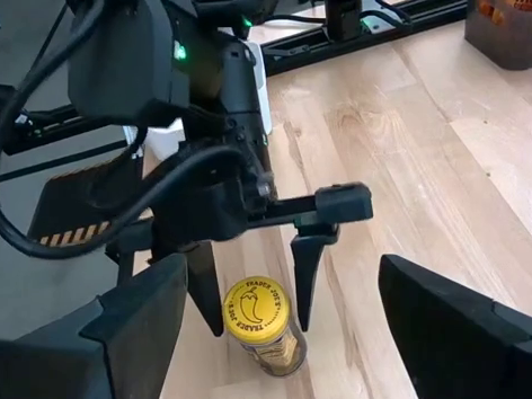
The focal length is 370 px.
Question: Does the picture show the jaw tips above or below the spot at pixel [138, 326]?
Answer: In the picture, the jaw tips are above the spot at pixel [138, 326].

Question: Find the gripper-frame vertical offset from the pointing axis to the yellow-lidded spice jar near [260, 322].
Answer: It's 4.3 inches down in the gripper's frame.

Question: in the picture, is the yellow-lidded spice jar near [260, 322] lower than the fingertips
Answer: Yes.

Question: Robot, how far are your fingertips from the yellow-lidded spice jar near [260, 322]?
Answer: I'd put it at 6.1 inches.

